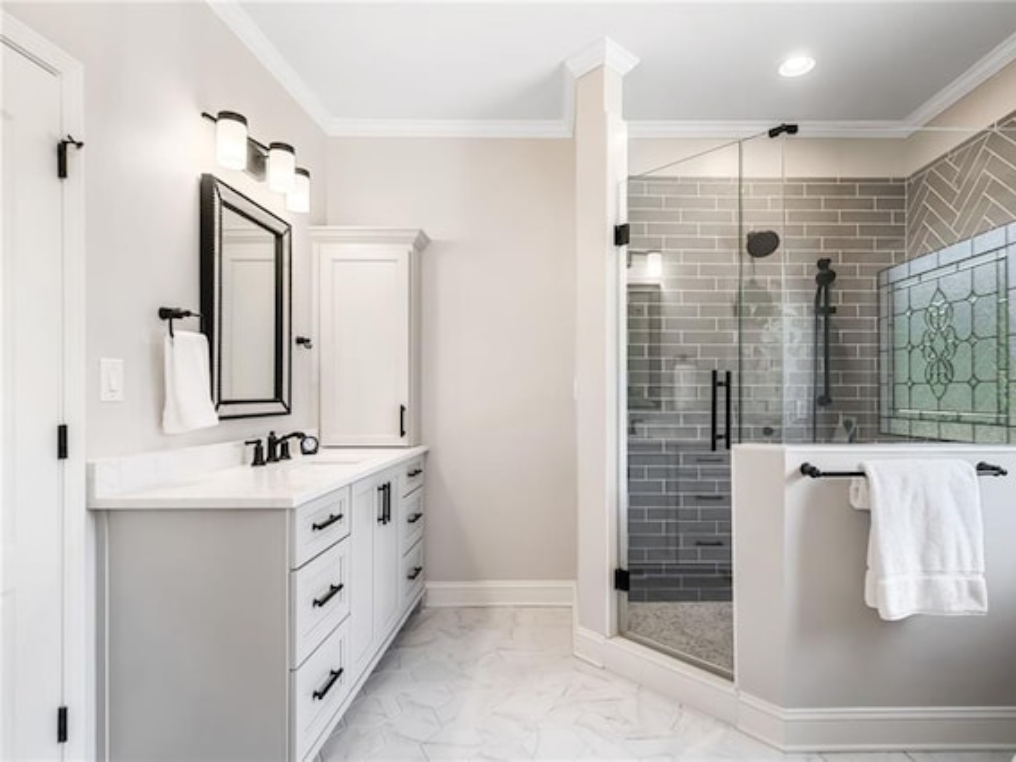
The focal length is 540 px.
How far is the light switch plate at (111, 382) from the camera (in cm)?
162.0
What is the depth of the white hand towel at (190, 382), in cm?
184.3
